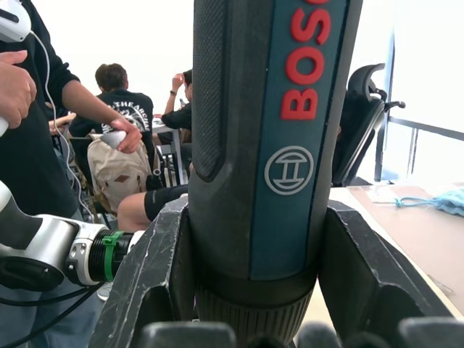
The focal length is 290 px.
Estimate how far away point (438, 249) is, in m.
0.42
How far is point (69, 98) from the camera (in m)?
0.79
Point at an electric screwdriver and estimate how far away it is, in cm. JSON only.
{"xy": [272, 59], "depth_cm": 5.5}
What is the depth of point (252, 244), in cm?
6.7
